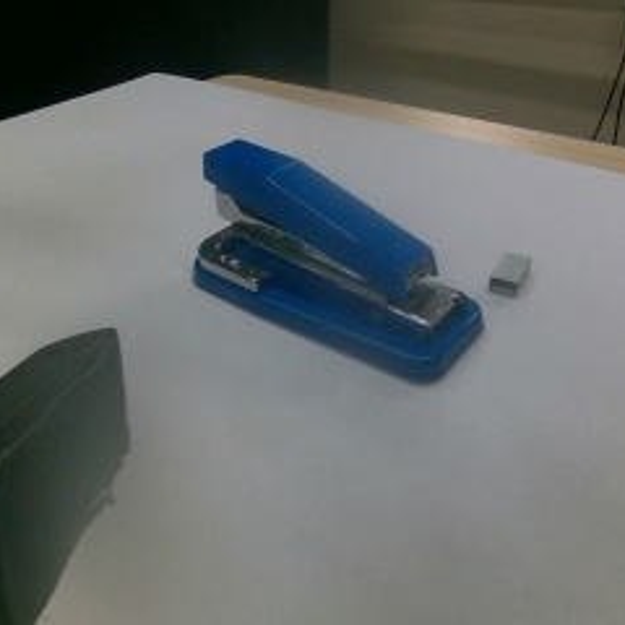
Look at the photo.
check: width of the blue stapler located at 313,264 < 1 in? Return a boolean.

false

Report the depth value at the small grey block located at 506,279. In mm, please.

249 mm

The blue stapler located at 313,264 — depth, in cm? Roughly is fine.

24 cm

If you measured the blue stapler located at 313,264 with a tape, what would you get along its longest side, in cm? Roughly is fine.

13 cm

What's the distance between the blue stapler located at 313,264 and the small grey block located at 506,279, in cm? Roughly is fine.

9 cm

